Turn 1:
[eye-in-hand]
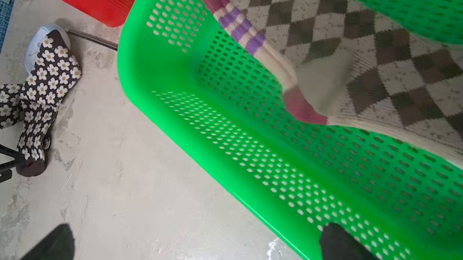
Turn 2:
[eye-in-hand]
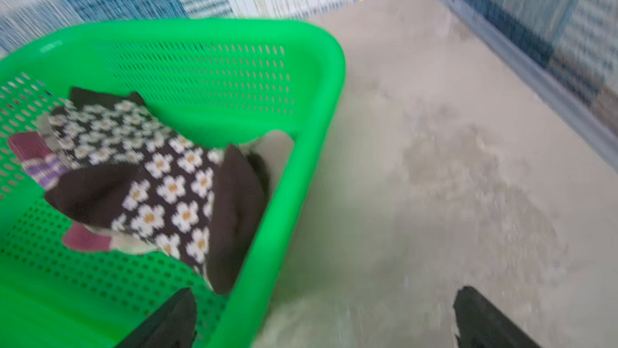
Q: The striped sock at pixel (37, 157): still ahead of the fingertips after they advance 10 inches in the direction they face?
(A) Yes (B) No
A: B
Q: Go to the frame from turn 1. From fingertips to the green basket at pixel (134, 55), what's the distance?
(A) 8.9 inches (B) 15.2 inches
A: A
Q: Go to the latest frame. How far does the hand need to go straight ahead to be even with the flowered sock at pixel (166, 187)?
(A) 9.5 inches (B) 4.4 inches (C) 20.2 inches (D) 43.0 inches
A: B
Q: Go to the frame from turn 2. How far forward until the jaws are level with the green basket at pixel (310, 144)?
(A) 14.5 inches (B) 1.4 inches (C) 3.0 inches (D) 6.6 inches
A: C
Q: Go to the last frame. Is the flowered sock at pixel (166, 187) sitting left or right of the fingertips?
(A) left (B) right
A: A
